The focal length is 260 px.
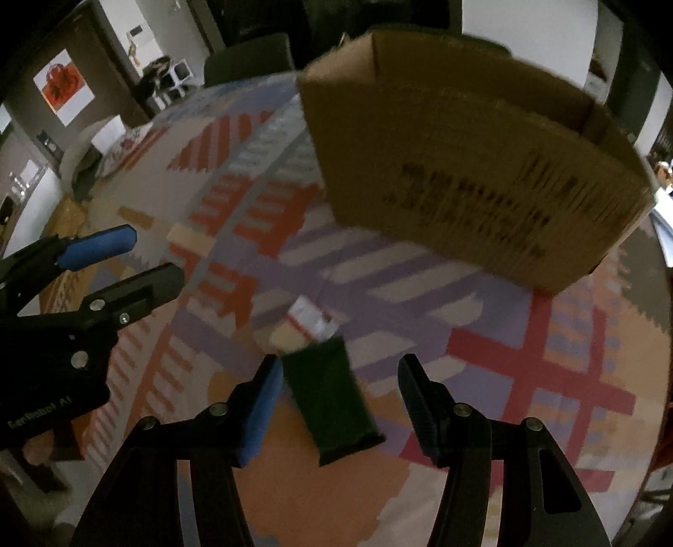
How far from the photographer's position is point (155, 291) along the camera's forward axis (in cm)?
9.5

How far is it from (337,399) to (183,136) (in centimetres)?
61.7

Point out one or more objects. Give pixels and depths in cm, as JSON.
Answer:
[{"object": "brown cardboard box", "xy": [475, 177], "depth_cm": 12.7}, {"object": "patchwork-patterned tablecloth", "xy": [483, 378], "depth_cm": 17.5}, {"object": "dark green rectangular snack packet", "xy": [332, 404], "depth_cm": 17.8}]

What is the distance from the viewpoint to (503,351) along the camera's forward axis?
0.589 ft

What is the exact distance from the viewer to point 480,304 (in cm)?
19.8

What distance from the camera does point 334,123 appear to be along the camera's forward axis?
0.450ft

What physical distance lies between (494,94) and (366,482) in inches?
14.12

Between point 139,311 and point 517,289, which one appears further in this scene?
point 517,289

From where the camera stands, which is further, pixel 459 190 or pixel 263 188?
pixel 263 188

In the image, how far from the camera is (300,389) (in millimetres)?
184

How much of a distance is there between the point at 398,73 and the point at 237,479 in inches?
16.40

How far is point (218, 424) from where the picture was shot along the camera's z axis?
65 millimetres

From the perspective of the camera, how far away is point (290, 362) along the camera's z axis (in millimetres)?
193

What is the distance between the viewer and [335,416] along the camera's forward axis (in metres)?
0.174

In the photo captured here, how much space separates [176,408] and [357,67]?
0.365m

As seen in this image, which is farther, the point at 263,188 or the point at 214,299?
the point at 263,188

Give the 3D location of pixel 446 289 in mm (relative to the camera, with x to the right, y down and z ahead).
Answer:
(90, 0, 209)

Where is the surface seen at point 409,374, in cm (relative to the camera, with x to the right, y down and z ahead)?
(2.9, 3.5, 10.2)
